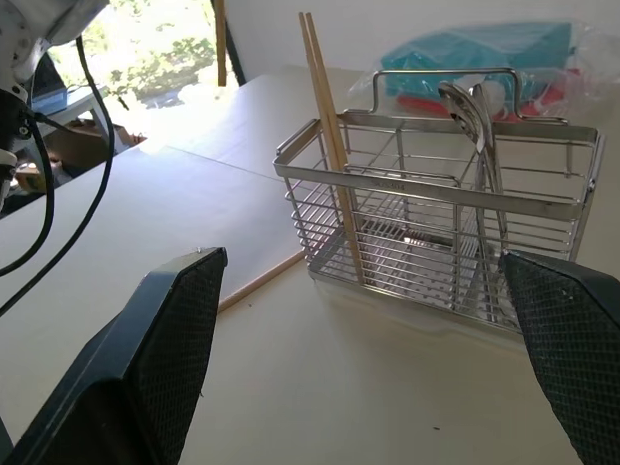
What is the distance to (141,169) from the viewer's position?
696 mm

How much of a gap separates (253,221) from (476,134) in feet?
1.04

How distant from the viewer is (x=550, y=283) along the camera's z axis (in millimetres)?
81

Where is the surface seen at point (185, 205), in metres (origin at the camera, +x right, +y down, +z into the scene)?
(-0.180, -0.039, 0.566)

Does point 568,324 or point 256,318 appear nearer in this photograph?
point 568,324

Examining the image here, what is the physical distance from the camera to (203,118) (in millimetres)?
820

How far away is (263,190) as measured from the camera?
551 millimetres

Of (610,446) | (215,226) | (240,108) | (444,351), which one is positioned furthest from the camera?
(240,108)

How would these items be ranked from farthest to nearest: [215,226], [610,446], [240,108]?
[240,108] → [215,226] → [610,446]

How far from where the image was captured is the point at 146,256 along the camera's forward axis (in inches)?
19.13

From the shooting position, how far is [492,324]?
0.30 meters

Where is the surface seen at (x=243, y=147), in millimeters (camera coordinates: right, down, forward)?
(-114, -146, 673)

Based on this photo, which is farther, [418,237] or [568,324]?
[418,237]

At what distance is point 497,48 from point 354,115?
0.35 metres

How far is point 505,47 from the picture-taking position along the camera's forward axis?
532 mm

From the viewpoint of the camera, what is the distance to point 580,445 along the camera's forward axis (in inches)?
2.80

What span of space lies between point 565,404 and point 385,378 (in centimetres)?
23.5

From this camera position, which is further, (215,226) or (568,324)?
(215,226)

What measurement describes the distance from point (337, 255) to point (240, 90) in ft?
2.08

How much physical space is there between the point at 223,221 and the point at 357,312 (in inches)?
9.39

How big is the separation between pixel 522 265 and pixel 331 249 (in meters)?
0.31

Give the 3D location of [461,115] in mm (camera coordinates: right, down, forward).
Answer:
(90, -70, 234)

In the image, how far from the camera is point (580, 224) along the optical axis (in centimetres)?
21.5
